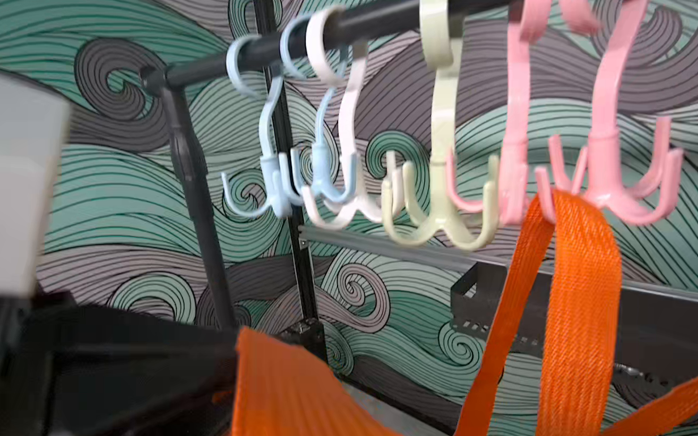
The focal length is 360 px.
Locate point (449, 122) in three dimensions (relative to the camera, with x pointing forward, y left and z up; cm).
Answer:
(19.9, -5.5, 4.8)

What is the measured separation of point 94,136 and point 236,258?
35.0 cm

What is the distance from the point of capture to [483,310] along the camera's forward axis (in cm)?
49.5

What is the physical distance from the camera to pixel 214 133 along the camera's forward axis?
768 mm

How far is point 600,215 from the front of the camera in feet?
0.48

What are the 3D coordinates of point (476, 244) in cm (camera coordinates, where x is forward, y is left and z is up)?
(19.8, -7.2, -1.5)

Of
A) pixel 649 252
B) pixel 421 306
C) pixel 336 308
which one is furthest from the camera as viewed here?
pixel 336 308

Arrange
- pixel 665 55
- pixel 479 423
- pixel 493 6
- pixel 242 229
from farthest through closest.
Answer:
pixel 242 229 > pixel 665 55 > pixel 479 423 > pixel 493 6

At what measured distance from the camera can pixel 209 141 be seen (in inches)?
29.97

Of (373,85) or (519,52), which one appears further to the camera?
(373,85)

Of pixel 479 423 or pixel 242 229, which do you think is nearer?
pixel 479 423

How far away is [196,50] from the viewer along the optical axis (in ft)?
2.37

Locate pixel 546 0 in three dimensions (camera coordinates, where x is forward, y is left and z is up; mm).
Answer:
(159, -85, 86)

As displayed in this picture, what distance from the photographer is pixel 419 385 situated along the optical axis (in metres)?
0.82

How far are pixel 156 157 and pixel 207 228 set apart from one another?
343 mm

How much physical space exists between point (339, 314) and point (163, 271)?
0.44 metres

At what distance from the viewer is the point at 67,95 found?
57.4cm

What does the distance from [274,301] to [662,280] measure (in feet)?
2.60

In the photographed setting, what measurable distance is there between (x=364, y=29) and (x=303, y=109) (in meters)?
0.65

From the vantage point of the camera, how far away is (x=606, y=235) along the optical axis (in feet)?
0.45

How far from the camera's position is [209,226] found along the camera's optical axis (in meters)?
0.42

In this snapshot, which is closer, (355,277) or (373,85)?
(373,85)

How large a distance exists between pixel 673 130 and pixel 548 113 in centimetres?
14.9
